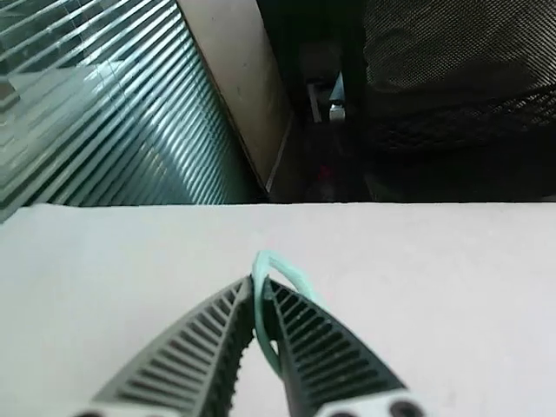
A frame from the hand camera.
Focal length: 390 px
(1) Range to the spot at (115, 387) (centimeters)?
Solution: 8.3 centimeters
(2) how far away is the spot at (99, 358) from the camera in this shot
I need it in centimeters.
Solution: 30.7 centimeters
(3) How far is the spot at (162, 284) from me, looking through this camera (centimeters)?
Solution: 34.2 centimeters
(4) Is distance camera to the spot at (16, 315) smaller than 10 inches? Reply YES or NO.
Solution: NO
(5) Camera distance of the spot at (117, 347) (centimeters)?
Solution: 31.0 centimeters
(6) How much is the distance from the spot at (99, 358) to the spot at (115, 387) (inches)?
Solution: 10.2 inches
